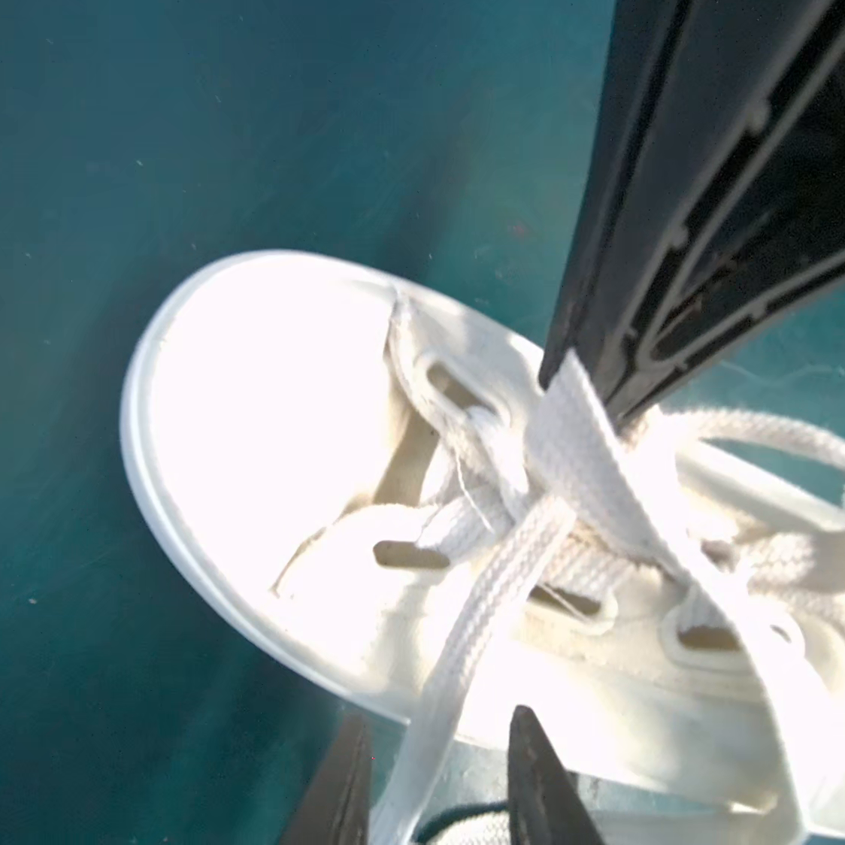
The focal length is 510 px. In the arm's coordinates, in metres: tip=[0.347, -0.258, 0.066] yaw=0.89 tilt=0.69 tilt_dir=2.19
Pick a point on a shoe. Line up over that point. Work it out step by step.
Shoe: at (399, 508)
Where the gripper would land: (429, 711)
Offset right in the image ≈ -0.005 m
Offset up in the image ≈ 0.037 m
Image right, in the arm's axes = (cos(yaw), sin(yaw)) = (cos(0.89), sin(0.89)) = (0.629, 0.777)
Image up, in the arm's axes = (-sin(yaw), cos(yaw)) = (-0.777, 0.629)
Move = offset right × image right + offset up × image up = -0.005 × (0.629, 0.777) + 0.037 × (-0.777, 0.629) = (-0.032, 0.019) m
New position = tip + move = (0.347, -0.258) + (-0.032, 0.019) = (0.315, -0.239) m
Distance to move = √((-0.032)² + 0.019²) = 0.037 m
Lined up to begin with (within 0.02 m)? 0.037 ≥ 0.02, so no
